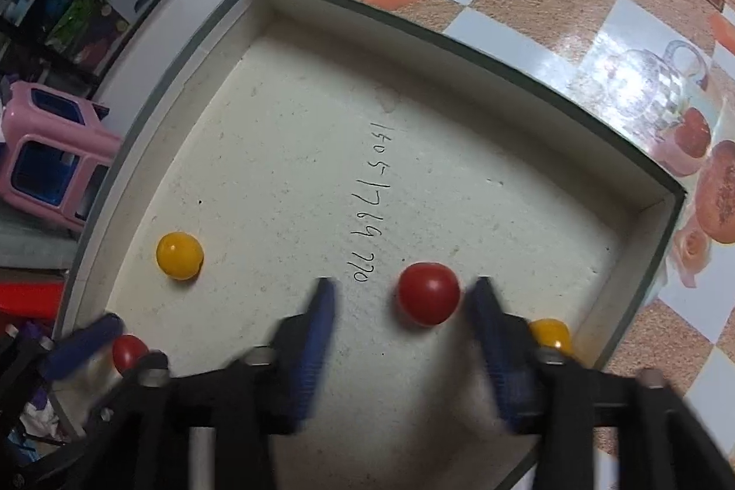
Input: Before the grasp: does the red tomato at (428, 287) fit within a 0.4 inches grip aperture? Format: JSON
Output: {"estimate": false}
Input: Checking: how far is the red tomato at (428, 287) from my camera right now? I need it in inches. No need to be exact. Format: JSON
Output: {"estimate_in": 4}
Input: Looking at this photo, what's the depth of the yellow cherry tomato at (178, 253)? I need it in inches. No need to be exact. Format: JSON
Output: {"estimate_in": 5}
